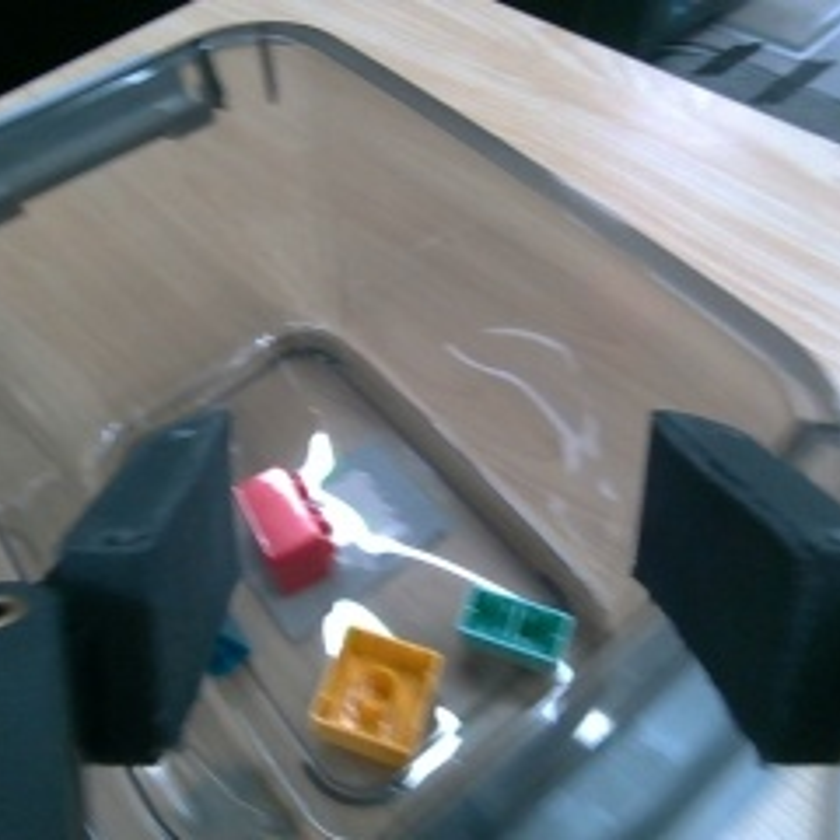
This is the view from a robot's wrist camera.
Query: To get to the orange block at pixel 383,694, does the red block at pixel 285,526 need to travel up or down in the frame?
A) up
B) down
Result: B
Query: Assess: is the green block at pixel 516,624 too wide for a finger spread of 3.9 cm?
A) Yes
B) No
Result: B
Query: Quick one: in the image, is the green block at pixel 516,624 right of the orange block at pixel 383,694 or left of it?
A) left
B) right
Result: B
